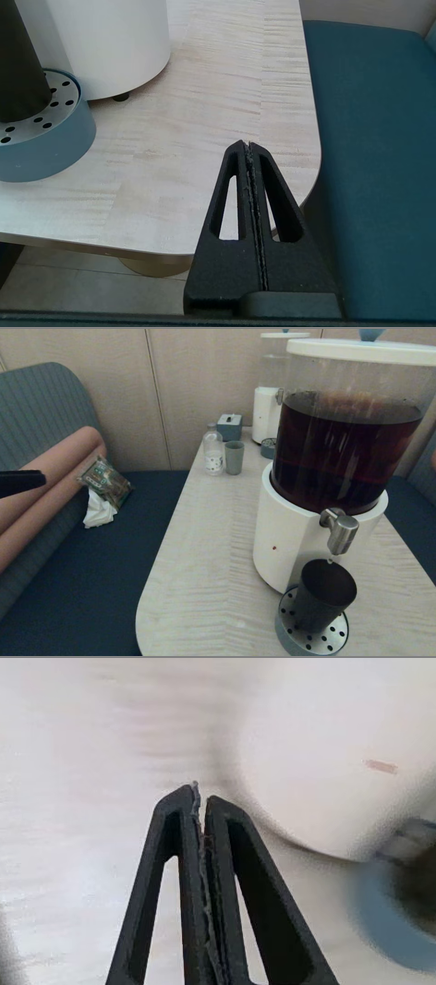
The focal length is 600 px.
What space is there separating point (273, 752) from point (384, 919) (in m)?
0.17

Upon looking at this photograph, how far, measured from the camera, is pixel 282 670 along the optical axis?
0.49m

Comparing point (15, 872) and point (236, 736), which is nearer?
point (15, 872)

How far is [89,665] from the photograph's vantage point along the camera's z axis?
2.109ft

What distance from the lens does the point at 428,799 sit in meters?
0.50

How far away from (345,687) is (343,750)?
51 millimetres

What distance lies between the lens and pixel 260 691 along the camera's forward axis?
0.53 meters

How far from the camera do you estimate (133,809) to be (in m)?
0.55

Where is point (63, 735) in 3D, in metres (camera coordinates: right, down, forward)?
(-0.151, -0.084, 0.578)

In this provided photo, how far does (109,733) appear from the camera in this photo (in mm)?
597

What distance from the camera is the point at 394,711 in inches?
16.98

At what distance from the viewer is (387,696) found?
1.397ft

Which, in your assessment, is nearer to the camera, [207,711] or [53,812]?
[53,812]

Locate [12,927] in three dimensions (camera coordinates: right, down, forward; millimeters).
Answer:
(-159, 82, 450)

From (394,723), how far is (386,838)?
13.9 cm

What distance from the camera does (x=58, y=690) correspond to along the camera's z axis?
61.0cm

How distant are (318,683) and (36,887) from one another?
0.883 ft

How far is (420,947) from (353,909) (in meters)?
0.07

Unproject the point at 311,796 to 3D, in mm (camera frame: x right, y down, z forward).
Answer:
(75, -21, 517)

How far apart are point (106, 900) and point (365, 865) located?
9.18 inches
